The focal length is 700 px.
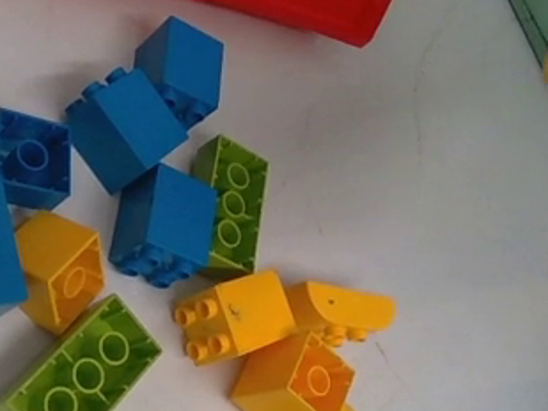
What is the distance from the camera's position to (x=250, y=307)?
0.998 feet

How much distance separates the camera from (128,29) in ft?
1.16

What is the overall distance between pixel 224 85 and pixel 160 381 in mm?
170

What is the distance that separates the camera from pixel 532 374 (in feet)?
1.65

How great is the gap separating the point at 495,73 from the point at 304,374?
39.3 centimetres

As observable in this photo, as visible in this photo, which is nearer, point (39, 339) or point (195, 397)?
point (39, 339)

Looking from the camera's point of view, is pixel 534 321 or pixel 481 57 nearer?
pixel 534 321

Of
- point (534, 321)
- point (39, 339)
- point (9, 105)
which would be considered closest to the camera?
point (39, 339)

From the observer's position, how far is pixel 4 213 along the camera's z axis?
239 mm

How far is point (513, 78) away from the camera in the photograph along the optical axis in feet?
2.07

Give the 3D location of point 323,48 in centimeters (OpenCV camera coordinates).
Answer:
(2.9, -9.8, 46.1)

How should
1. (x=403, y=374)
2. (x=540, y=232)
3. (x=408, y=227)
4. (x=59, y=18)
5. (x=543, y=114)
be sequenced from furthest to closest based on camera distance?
1. (x=543, y=114)
2. (x=540, y=232)
3. (x=408, y=227)
4. (x=403, y=374)
5. (x=59, y=18)

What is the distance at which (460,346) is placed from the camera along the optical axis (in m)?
0.46

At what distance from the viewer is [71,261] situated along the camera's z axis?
0.824 ft

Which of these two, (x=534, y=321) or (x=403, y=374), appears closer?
(x=403, y=374)

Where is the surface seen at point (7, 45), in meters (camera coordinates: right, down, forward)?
(-0.117, -0.071, 0.302)

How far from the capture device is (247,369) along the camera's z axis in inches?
12.44

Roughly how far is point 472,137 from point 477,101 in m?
0.04

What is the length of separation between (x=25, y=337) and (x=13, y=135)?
80 millimetres

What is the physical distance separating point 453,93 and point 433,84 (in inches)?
0.89

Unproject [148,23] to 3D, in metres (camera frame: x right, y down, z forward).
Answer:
(-0.065, -0.093, 0.365)

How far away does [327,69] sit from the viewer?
457 mm

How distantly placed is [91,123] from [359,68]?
235mm
